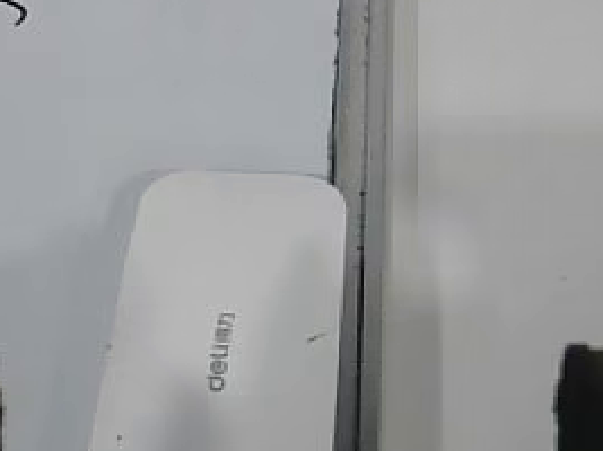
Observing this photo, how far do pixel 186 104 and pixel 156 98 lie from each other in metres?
0.01

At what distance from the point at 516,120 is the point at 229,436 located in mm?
163

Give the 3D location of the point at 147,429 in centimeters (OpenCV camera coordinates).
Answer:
(-3.9, 5.1, 27.9)

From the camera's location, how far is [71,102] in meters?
0.38

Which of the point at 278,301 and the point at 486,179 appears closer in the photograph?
the point at 278,301

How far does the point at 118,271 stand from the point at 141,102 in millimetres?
67

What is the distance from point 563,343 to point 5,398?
164mm

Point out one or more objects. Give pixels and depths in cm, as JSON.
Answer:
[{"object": "eraser", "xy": [215, 402], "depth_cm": 28.2}]

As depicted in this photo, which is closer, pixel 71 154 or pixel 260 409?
pixel 260 409

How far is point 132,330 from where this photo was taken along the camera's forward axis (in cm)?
29.5

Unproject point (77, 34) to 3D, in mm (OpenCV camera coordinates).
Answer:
(-80, -68, 394)

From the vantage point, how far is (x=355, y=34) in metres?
0.40

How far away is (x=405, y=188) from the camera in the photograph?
365 millimetres

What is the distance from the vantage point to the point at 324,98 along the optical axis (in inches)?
14.90

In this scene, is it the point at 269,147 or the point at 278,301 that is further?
the point at 269,147

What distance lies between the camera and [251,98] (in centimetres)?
37.9

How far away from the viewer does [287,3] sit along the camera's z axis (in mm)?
404

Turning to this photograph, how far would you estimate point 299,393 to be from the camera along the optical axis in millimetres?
284
